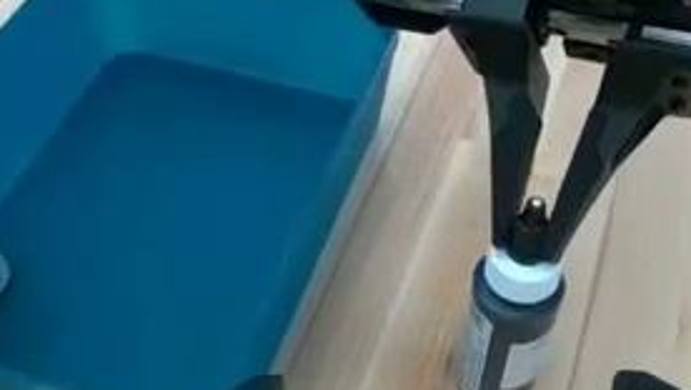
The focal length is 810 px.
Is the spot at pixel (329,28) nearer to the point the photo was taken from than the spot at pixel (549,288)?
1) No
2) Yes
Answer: 1) No
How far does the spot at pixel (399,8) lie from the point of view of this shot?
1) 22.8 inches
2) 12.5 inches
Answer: 2) 12.5 inches
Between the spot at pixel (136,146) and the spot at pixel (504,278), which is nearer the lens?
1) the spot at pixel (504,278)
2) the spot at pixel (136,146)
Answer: 1) the spot at pixel (504,278)
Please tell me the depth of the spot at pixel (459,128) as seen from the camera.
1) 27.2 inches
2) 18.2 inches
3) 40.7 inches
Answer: 2) 18.2 inches
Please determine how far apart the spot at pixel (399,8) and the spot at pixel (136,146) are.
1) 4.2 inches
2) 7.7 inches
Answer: 2) 7.7 inches
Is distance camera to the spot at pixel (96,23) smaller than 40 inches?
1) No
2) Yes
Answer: 2) Yes
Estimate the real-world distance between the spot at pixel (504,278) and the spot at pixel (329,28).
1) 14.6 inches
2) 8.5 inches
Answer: 2) 8.5 inches
